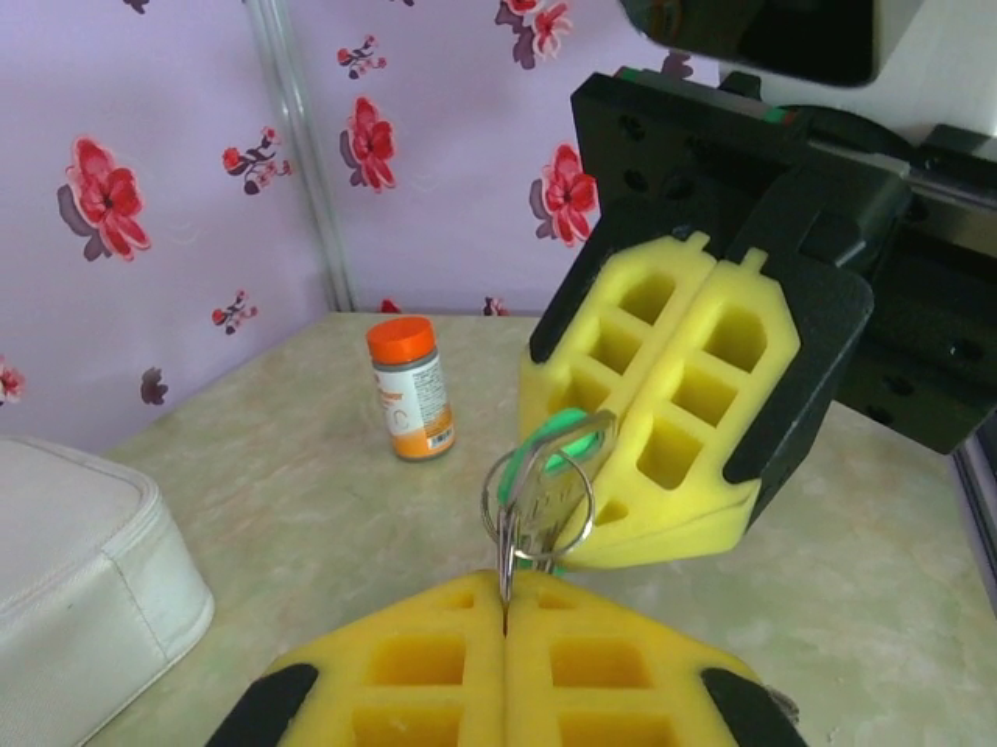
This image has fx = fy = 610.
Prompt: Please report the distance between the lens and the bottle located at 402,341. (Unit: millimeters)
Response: That's 458 millimeters.

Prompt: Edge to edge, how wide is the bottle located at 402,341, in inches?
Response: Close to 2.1 inches.

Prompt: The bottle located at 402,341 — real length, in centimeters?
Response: About 11.5 centimeters.

